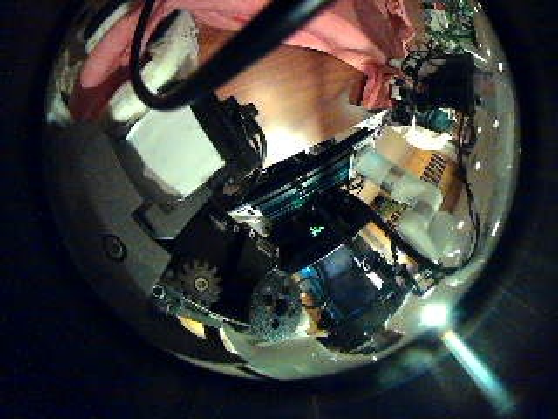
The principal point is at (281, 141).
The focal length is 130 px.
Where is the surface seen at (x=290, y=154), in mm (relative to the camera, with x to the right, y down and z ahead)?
(15, 22, 217)

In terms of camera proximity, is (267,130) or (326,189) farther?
(326,189)

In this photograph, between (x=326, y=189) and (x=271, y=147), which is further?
(x=326, y=189)

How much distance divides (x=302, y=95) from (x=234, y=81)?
93mm

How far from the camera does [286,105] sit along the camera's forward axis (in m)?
0.177

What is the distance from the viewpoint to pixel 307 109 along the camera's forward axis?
7.57 inches

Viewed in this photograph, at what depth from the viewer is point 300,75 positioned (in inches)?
6.50

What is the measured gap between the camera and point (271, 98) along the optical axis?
163 millimetres

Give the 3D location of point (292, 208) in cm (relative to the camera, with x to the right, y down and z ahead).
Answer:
(3.5, 21.4, 39.3)

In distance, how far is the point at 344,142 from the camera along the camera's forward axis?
397 mm

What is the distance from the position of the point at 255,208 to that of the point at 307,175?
0.163 m

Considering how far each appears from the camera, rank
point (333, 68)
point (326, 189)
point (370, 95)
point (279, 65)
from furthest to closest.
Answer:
point (326, 189) → point (370, 95) → point (333, 68) → point (279, 65)

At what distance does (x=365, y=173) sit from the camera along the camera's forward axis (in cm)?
38.5

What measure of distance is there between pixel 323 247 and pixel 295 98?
16.55 inches

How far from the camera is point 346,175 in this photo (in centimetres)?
44.3

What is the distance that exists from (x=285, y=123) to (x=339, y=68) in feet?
0.409

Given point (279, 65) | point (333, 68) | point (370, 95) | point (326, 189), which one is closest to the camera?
point (279, 65)

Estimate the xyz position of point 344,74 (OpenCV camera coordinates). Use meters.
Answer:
(0.105, -0.112, 0.192)

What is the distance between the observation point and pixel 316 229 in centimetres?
41.0

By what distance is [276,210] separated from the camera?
36.3 cm

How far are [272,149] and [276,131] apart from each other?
2.8 cm

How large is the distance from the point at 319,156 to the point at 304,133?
19.0cm

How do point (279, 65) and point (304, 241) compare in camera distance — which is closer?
point (279, 65)
